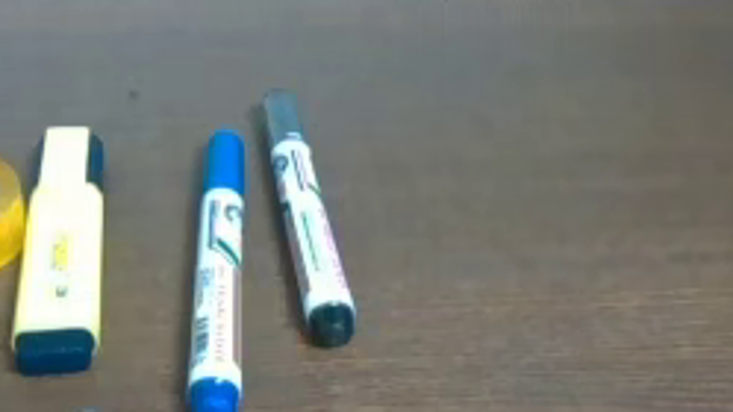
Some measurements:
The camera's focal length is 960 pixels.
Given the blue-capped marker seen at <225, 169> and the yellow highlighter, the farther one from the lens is the blue-capped marker.
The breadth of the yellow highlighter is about 25 mm.
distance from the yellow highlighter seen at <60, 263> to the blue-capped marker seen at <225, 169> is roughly 76 mm
